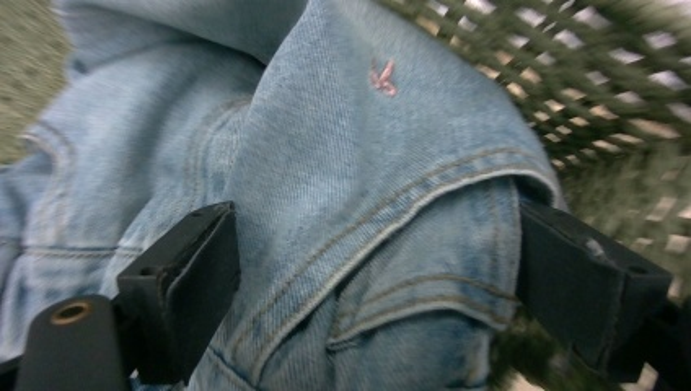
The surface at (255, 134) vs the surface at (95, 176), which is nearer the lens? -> surface at (255, 134)
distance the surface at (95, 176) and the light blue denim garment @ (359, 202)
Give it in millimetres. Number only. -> 119
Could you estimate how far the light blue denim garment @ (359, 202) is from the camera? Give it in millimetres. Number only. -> 90
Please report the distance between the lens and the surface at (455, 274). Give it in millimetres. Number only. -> 83
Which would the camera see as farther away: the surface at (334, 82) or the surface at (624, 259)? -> surface at (334, 82)
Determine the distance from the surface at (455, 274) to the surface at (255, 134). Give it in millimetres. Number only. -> 64
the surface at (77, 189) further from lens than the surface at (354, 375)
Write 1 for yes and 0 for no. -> 1
